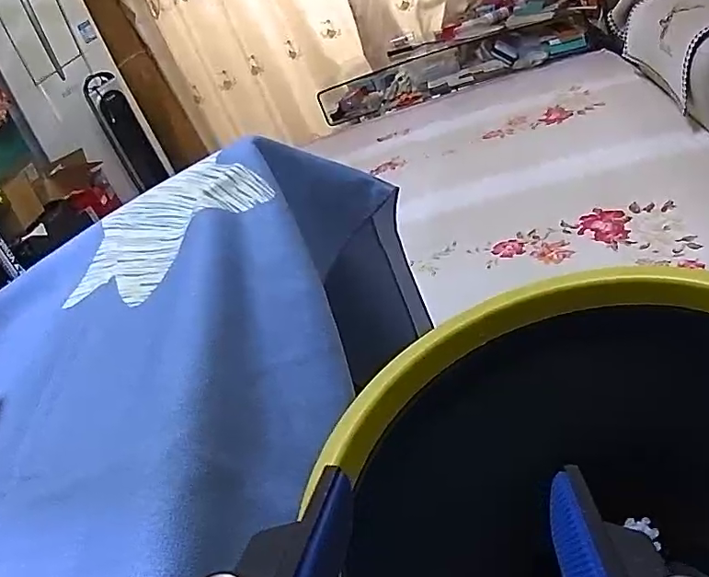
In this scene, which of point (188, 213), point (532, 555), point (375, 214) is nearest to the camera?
point (532, 555)

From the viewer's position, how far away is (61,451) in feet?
0.851

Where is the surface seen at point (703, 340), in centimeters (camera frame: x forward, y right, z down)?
(22.2, 15.8, 2.1)

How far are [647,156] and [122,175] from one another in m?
2.231

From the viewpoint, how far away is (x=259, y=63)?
108.06 inches

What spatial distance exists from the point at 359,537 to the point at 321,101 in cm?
267.8

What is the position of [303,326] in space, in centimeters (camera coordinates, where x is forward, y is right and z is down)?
(35.0, -3.1, 2.3)

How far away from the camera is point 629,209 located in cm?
110.2

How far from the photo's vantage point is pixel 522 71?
2.156 metres

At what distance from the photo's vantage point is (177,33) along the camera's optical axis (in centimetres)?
266.9

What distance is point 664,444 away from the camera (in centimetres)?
25.7

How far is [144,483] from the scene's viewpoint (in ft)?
0.685

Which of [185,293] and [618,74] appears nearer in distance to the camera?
[185,293]

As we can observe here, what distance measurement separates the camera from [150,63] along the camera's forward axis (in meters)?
2.700

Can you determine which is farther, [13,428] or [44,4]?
[44,4]

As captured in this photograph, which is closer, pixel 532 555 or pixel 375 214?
pixel 532 555

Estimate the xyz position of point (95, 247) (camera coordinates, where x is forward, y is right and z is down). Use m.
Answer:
(0.474, -0.236, -0.041)

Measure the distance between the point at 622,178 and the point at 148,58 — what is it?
98.11 inches

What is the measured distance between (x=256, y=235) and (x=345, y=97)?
2356 millimetres

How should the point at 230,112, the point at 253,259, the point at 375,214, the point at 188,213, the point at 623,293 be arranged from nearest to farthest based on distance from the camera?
the point at 623,293
the point at 253,259
the point at 188,213
the point at 375,214
the point at 230,112

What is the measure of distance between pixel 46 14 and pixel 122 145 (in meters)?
0.824

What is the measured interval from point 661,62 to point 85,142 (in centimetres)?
240.7

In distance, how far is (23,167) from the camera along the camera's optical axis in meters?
2.108
